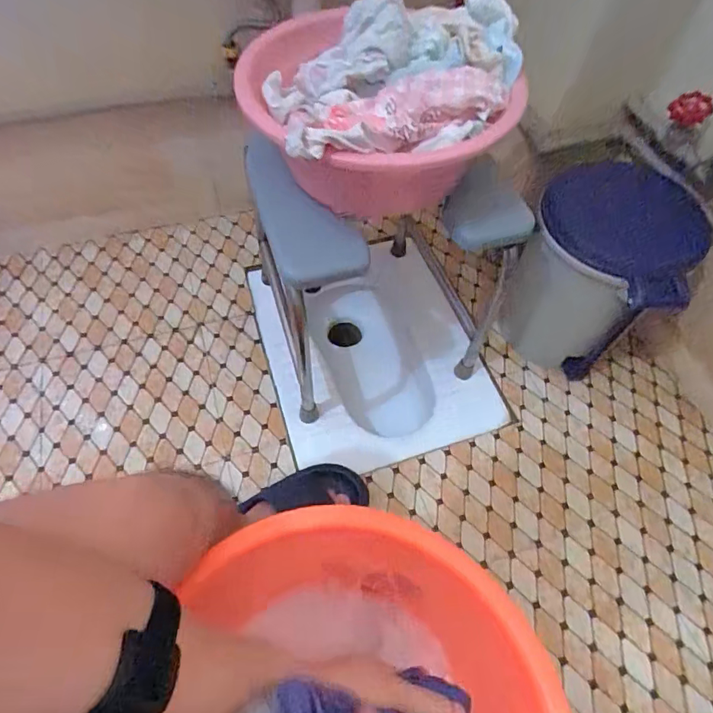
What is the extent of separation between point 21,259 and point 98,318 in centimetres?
24.0

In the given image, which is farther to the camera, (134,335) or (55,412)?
(134,335)

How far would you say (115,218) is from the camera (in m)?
1.039

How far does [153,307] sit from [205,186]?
0.927ft

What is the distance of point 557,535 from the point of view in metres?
0.746

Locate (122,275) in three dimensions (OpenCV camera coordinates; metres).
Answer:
(-0.505, -0.174, 0.996)

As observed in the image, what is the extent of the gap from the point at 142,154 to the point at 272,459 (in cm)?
66.8

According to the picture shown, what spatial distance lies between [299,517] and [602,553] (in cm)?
55.9

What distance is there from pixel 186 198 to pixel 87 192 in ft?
0.681

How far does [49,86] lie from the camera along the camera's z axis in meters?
0.841

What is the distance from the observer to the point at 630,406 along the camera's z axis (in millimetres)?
863

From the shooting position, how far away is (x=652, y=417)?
0.845 meters

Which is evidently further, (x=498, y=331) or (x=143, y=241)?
(x=143, y=241)

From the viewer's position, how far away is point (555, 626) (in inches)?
26.61

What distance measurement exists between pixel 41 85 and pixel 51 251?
1.130 feet

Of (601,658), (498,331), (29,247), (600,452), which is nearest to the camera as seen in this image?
(601,658)

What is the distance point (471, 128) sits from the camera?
0.502 meters

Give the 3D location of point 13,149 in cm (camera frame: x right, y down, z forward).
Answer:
(-66.7, -40.3, 89.8)

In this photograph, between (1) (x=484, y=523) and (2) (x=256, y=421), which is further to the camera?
(2) (x=256, y=421)

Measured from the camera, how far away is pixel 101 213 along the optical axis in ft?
3.381

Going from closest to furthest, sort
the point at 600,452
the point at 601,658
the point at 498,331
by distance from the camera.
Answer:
the point at 601,658, the point at 600,452, the point at 498,331

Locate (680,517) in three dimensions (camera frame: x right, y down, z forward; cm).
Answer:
(53.0, 26.3, 75.5)

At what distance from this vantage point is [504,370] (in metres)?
0.911
